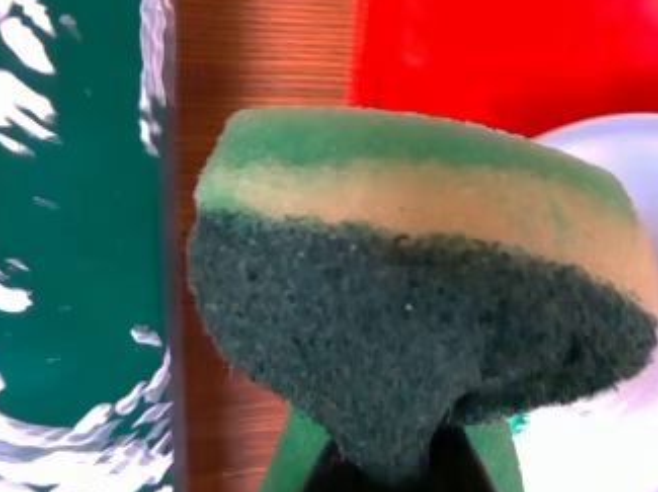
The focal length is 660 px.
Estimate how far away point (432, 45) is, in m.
0.215
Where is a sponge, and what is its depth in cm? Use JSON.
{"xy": [426, 282], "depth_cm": 7.1}
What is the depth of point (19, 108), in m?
0.192
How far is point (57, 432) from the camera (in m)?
0.217
